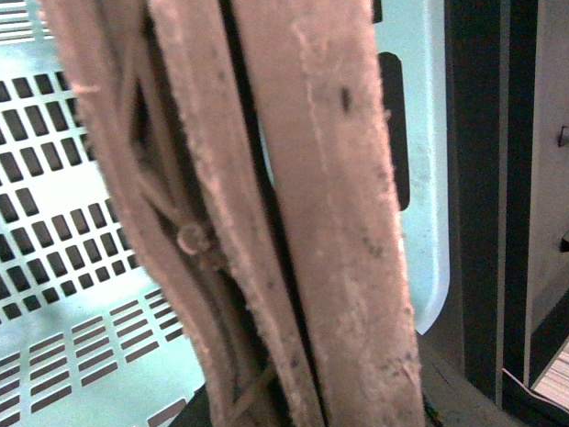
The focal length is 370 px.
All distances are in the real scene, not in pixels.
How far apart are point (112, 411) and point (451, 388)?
228 millimetres

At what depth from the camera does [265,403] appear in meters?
0.06

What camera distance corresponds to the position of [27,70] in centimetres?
25.2

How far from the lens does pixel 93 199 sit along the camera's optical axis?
29.3 cm

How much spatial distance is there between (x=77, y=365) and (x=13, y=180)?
14.1 cm

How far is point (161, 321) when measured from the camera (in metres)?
0.28

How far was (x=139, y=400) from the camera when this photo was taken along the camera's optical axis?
22.6cm

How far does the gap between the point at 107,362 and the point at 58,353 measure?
0.05 metres

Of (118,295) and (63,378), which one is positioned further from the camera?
(118,295)

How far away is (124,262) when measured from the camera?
0.32 metres

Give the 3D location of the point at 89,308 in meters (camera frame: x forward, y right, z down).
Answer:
(0.305, -0.164, 0.079)

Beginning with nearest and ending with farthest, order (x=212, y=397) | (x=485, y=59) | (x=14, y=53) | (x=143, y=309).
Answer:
(x=212, y=397) < (x=14, y=53) < (x=143, y=309) < (x=485, y=59)

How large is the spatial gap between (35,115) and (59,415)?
20.4 cm

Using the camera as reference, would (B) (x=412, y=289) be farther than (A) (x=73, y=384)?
Yes

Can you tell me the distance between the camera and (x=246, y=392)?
61 millimetres

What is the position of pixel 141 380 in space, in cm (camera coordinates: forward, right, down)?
(23.9, -9.4, 11.0)

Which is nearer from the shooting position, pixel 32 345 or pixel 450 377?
pixel 450 377

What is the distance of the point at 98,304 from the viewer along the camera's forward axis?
1.009 ft

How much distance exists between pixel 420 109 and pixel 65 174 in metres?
0.26

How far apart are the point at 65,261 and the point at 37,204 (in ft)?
0.17

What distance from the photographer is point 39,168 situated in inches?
10.65

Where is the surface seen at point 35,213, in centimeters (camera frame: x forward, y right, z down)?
(27.4, -18.8, 0.0)

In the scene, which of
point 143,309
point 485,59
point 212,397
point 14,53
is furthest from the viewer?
point 485,59
